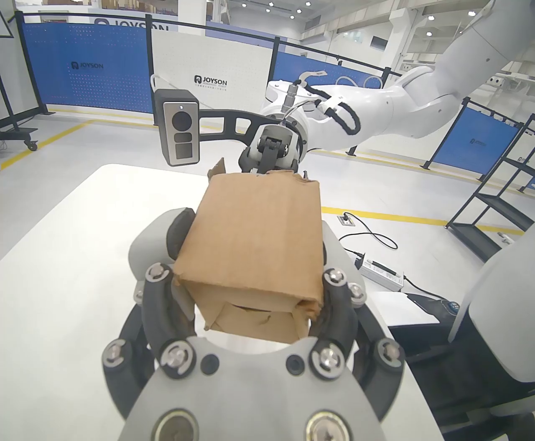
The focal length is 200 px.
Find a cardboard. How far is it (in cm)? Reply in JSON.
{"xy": [249, 262], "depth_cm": 8.9}
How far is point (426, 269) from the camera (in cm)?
134.9
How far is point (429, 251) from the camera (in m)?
1.51
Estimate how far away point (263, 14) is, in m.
4.47
